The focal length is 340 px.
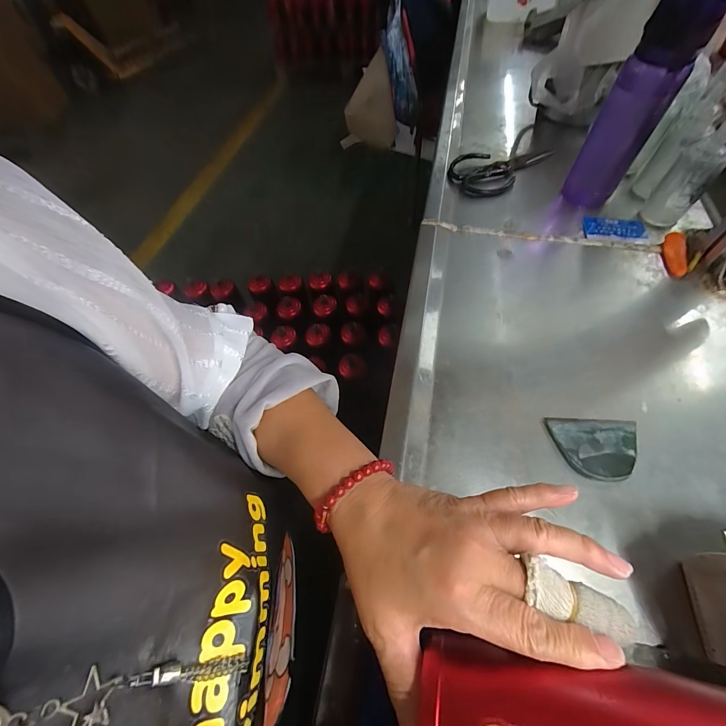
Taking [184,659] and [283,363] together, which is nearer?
[184,659]

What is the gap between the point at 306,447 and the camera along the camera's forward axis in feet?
0.822

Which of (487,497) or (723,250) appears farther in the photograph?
(723,250)

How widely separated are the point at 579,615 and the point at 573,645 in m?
0.016

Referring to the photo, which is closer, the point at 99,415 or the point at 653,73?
the point at 99,415

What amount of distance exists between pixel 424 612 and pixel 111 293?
0.246 meters

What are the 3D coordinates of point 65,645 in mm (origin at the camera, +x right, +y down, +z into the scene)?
(-112, 107, 128)

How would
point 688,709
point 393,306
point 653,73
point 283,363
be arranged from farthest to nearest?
1. point 393,306
2. point 653,73
3. point 283,363
4. point 688,709

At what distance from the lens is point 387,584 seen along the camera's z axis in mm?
181

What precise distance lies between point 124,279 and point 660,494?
1.481ft

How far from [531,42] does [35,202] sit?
1.304m

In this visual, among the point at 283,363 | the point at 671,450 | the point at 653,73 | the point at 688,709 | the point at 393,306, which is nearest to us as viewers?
the point at 688,709

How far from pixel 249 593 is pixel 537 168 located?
75.1 cm

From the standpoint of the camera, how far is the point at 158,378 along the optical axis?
0.728 ft

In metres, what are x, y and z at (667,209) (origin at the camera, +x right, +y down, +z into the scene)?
(0.452, -0.229, 0.502)

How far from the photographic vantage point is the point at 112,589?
0.137 meters

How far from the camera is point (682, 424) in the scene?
1.141 feet

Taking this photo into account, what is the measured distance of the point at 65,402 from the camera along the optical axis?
152 mm

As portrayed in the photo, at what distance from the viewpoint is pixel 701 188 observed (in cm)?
45.9

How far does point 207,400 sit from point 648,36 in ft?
2.027

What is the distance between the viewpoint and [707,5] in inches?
13.55

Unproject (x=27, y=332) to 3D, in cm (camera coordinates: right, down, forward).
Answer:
(-14.7, -1.3, 14.8)

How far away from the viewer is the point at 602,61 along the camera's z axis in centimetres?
57.1
